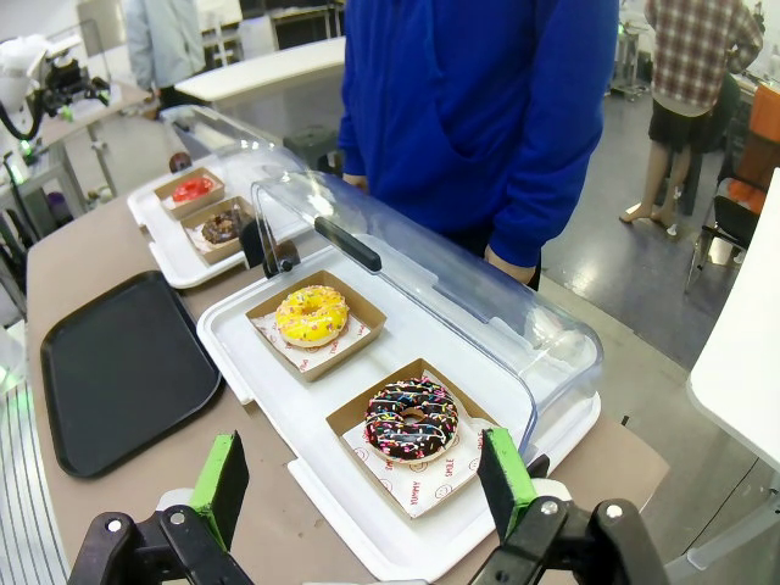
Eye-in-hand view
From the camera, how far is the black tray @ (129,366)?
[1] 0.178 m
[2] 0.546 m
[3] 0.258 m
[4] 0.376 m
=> 2
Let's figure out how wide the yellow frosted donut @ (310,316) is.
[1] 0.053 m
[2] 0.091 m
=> 2
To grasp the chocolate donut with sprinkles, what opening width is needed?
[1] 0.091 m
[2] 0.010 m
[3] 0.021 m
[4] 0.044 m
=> 1
